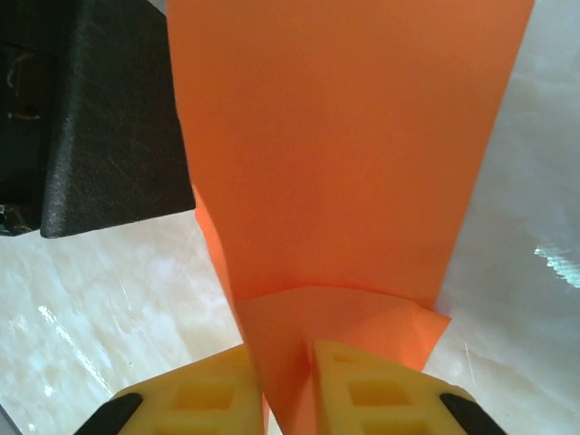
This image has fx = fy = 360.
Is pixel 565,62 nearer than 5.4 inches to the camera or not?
yes
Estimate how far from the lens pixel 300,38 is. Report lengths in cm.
roughly 10.9 centimetres
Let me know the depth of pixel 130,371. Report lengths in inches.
roughly 6.9 inches
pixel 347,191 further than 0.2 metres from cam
no
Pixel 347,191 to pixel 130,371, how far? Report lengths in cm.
roughly 14.3 centimetres
